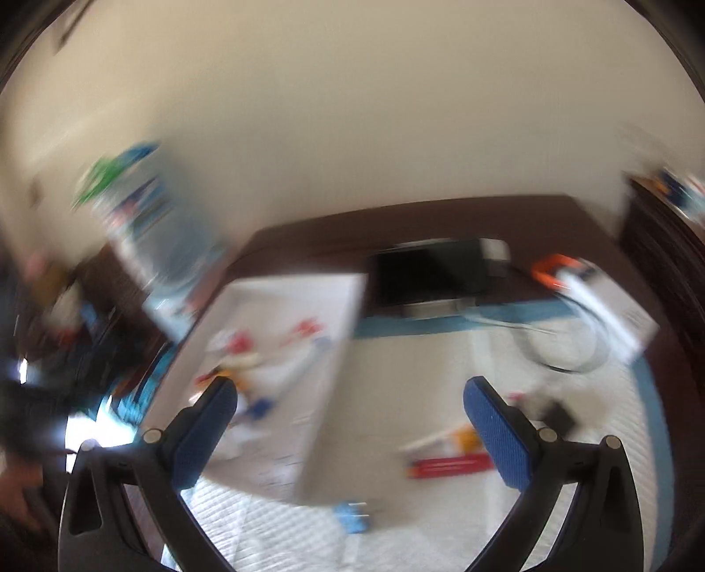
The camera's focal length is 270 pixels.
Tell me the distance from the viewpoint to point (275,327). No need to be exact. Don't use digits.
Forty centimetres
Tell me the distance from the viewpoint to the white quilted mat at pixel (423,379). No need to be exact. Don't use digits.
Twenty-eight centimetres
Tell me the distance from the viewpoint to point (236,154). No need to be exact. Don't use digits.
Sixty centimetres
Tell me the distance from the viewpoint to point (209,237). No need to be exact. Don't use digits.
Seventy-two centimetres
Tell me the distance from the viewpoint to point (576,360). No need to be exact. Don't use digits.
Twenty-three centimetres
Tell me the distance from the viewpoint to point (300,422). No need to be exact. Don't use digits.
Twenty-seven centimetres
Of point (180,453) and point (535,101), is the latter farther from the camera? (yes/no)
Yes
Straight-line distance, point (180,453) to the white quilted mat at pixel (423,379)? No need to be exact. Don't use digits.
Twenty-six centimetres
